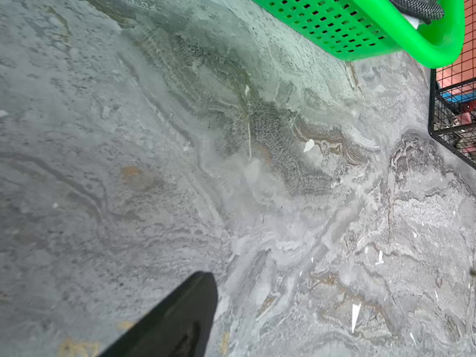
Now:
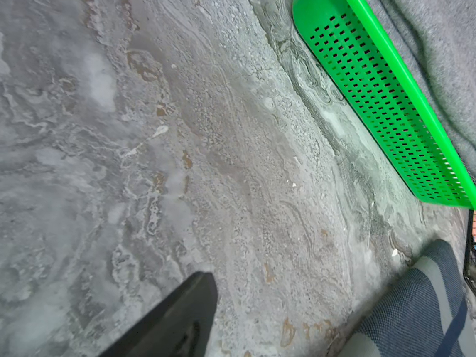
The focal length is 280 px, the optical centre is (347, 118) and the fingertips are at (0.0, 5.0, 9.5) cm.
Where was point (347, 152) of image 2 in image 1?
[157, 17]
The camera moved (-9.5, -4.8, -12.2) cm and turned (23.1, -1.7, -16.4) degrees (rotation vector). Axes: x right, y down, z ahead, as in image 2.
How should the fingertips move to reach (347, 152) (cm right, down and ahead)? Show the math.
Same point in image 1: (157, 17)
Lens distortion: small
Corrected for the turn = (157, 17) rotated by (-23.1, 1.7, 16.4) degrees = (202, 91)
Disparity in x = 202 − 347 = -145 px
Pixels from centre = 202 − 347 = -145 px
Depth = (focal length × move right − pixels from centre × move ahead) ÷ disparity = (280 × (-9.5) − (-145) × (-12.2)) ÷ (-145) = (-2660 − 1769) ÷ (-145) = -4429 ÷ (-145) = 30.5 cm
Right of the camera ≈ 0.0 cm
Down from the camera ≈ 3.4 cm
From the fingertips = (right, down, depth) − fingertips = (0.0, 3.4, 30.5) − (0.0, 5.0, 9.5) = (0.0, -1.6, 21.0) cm
If I closed now, would that point be between the fingertips? no
